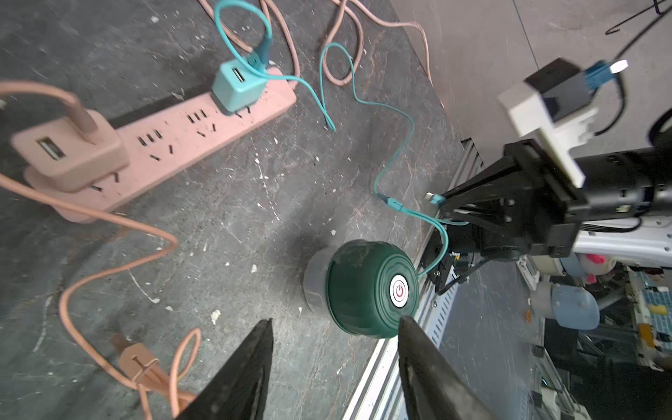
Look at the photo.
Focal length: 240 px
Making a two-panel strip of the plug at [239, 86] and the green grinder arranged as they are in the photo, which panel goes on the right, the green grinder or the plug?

The green grinder.

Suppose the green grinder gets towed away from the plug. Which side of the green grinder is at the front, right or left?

Right.

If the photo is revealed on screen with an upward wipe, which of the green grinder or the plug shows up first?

The green grinder.

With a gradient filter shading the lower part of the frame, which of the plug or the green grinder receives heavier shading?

The green grinder.

